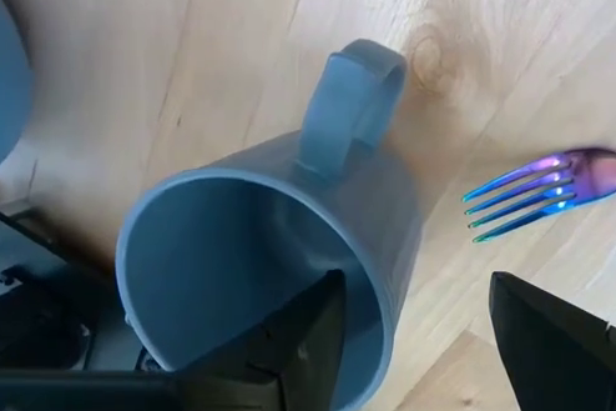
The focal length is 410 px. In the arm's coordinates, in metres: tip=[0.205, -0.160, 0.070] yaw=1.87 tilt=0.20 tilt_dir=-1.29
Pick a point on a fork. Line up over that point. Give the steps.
Fork: at (551, 189)
Spot straight below the gripper: (405, 289)
Offset right in the picture: about 0.051 m
Offset up in the picture: about 0.012 m
Picture right, in the arm's axes = (cos(yaw), sin(yaw)) = (cos(1.87), sin(1.87)) = (-0.295, 0.956)
Picture up, in the arm's axes = (-sin(yaw), cos(yaw)) = (-0.956, -0.295)
Move = offset right * picture right + offset up * picture up = 0.051 * (-0.295, 0.956) + 0.012 * (-0.956, -0.295) = (-0.027, 0.045) m
Target = tip + move = (0.205, -0.160) + (-0.027, 0.045) = (0.178, -0.115) m
Length of the move = sqrt((-0.027)^2 + 0.045^2) = 0.052 m
Lined up before moving (within 0.02 m)? 0.052 >= 0.02, so no
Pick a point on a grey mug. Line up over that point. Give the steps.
Grey mug: at (258, 284)
Spot straight below the gripper: (405, 289)
Offset right in the picture: about -0.069 m
Offset up in the picture: about -0.031 m
Picture right, in the arm's axes = (cos(yaw), sin(yaw)) = (cos(1.87), sin(1.87)) = (-0.295, 0.956)
Picture up, in the arm's axes = (-sin(yaw), cos(yaw)) = (-0.956, -0.295)
Move = offset right * picture right + offset up * picture up = -0.069 * (-0.295, 0.956) + (-0.031) * (-0.956, -0.295) = (0.050, -0.057) m
Target = tip + move = (0.205, -0.160) + (0.050, -0.057) = (0.255, -0.217) m
Length of the move = sqrt(0.050^2 + (-0.057)^2) = 0.076 m
Lined up before moving (within 0.02 m)? 0.076 >= 0.02, so no
